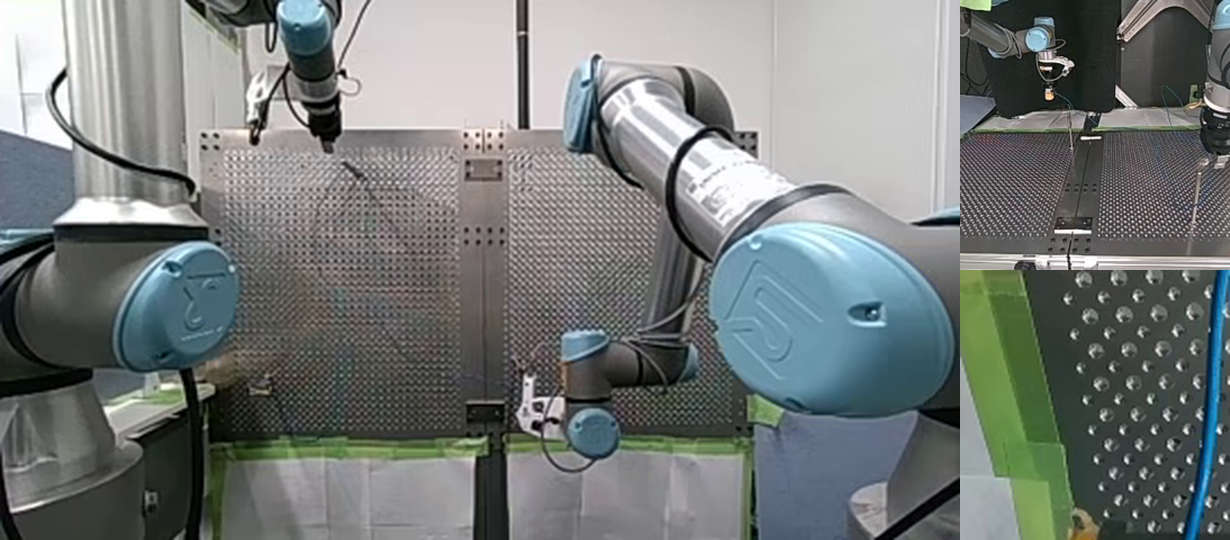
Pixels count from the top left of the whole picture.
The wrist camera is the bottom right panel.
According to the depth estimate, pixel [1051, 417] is 0.41 m from the camera.
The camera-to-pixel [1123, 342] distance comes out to 0.37 m.
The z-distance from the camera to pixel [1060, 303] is 0.38 m.
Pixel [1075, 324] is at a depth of 0.38 m.
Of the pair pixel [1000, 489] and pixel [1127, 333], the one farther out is pixel [1000, 489].
